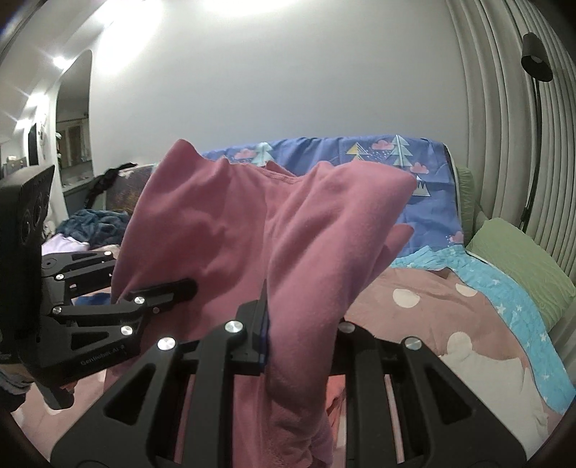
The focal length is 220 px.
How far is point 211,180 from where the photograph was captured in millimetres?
185

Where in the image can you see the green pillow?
[522, 266]

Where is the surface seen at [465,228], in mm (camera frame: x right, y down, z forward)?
(800, 3, 765)

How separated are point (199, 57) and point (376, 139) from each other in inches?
43.31

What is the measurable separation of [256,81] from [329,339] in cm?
118.3

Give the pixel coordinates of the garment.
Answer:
(223,230)

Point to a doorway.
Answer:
(74, 119)

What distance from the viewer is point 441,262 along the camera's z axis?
549mm

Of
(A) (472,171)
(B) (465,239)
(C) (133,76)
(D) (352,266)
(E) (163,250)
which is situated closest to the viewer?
(D) (352,266)

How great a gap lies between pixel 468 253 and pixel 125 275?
925 millimetres

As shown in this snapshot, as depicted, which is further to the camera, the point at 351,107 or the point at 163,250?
the point at 351,107

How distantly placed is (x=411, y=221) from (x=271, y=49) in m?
1.069

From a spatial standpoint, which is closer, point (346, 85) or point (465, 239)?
point (465, 239)

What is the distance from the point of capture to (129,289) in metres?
0.122

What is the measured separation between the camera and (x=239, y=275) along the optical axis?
0.516 ft

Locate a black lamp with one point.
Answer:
(536, 61)

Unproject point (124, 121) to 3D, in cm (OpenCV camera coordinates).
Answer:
(-118.2, -76.7, 112.1)

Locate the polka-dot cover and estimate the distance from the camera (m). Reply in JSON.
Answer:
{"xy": [432, 310], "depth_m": 0.394}

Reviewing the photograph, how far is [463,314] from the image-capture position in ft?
1.170

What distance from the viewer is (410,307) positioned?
419mm

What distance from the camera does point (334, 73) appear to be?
873 millimetres

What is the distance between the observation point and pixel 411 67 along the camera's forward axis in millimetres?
786
